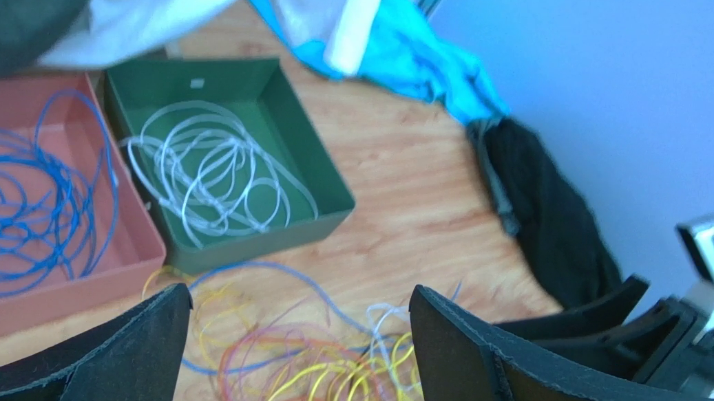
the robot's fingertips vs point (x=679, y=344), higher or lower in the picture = higher
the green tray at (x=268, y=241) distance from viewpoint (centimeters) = 40.1
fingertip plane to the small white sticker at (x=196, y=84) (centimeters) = 33.9
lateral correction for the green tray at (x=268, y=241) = left
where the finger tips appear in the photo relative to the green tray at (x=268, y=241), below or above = below
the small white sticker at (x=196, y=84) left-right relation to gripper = left
